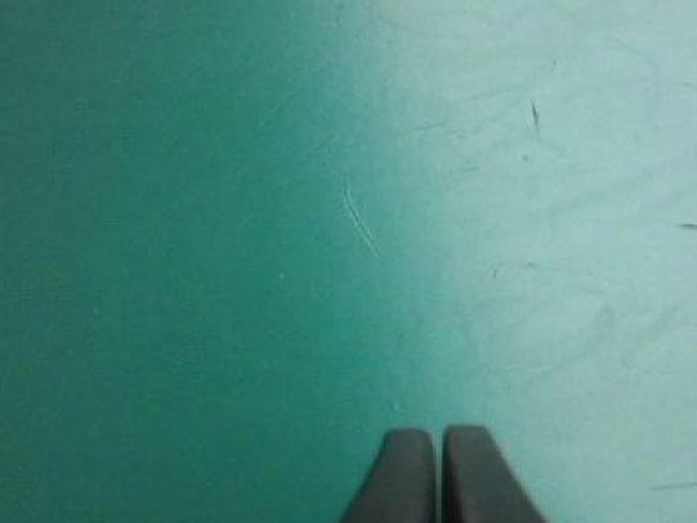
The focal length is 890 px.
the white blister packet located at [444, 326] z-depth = Not in view.
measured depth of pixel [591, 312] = 22 cm.
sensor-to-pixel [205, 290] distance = 23 cm.
